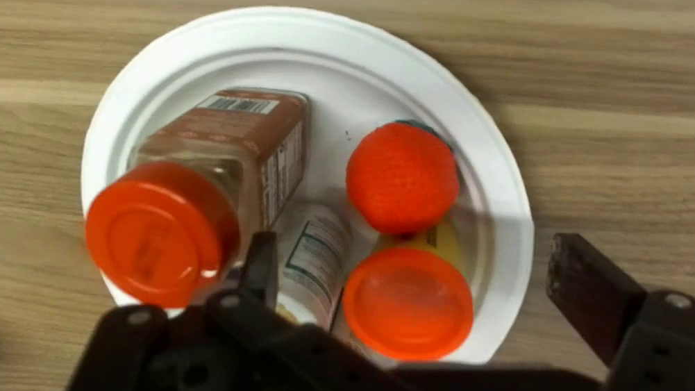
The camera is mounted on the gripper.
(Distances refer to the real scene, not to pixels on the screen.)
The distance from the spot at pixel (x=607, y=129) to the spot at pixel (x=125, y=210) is 18.5 centimetres.
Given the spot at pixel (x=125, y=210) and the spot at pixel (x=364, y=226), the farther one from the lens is the spot at pixel (x=364, y=226).
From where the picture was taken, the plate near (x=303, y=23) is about 19.3 centimetres away.
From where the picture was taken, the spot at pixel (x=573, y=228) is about 23.4 centimetres away.
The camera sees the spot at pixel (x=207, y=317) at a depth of 11.1 centimetres.
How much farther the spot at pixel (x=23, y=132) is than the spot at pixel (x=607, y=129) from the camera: 5.2 centimetres.
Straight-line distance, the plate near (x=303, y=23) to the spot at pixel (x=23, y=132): 17.5 centimetres.
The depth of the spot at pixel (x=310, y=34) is 19.4 centimetres.
